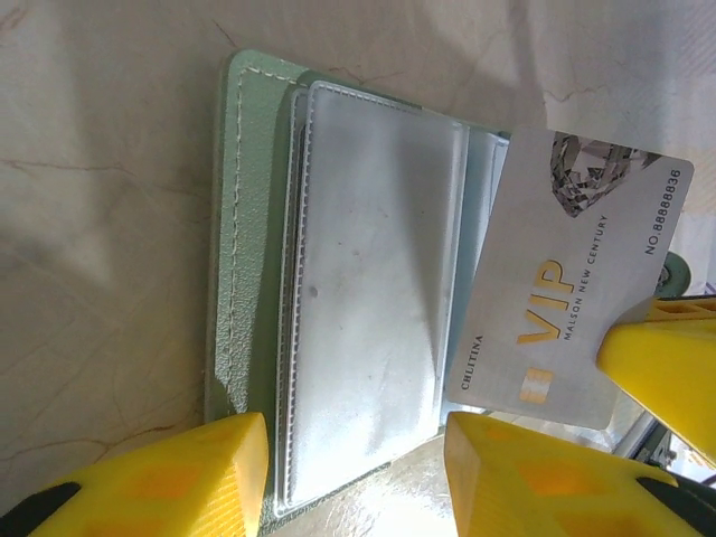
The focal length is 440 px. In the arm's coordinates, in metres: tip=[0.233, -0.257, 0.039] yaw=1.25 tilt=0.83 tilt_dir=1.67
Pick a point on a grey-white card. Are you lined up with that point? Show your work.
Grey-white card: at (559, 290)
Spot straight below the gripper: (314, 415)
Offset right in the picture: about 0.075 m
Offset up in the picture: about 0.022 m
Picture right, in the arm's axes = (cos(yaw), sin(yaw)) = (cos(1.25), sin(1.25)) = (0.315, 0.949)
Picture up, in the arm's axes = (-sin(yaw), cos(yaw)) = (-0.949, 0.315)
Move = offset right * picture right + offset up * picture up = 0.075 * (0.315, 0.949) + 0.022 * (-0.949, 0.315) = (0.003, 0.078) m
Goal = tip + move = (0.233, -0.257) + (0.003, 0.078) = (0.236, -0.179) m
Distance to move = sqrt(0.003^2 + 0.078^2) = 0.078 m
Lined up (within 0.02 m)? 0.078 >= 0.02, so no
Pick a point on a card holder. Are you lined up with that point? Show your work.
Card holder: at (256, 203)
Spot straight below the gripper: (314, 415)
Offset right in the picture: about -0.013 m
Offset up in the picture: about 0.048 m
Picture right, in the arm's axes = (cos(yaw), sin(yaw)) = (cos(1.25), sin(1.25)) = (0.315, 0.949)
Picture up, in the arm's axes = (-sin(yaw), cos(yaw)) = (-0.949, 0.315)
Move = offset right * picture right + offset up * picture up = -0.013 * (0.315, 0.949) + 0.048 * (-0.949, 0.315) = (-0.050, 0.003) m
Goal = tip + move = (0.233, -0.257) + (-0.050, 0.003) = (0.183, -0.254) m
Distance to move = sqrt((-0.050)^2 + 0.003^2) = 0.050 m
Lined up (within 0.02 m)? 0.050 >= 0.02, so no
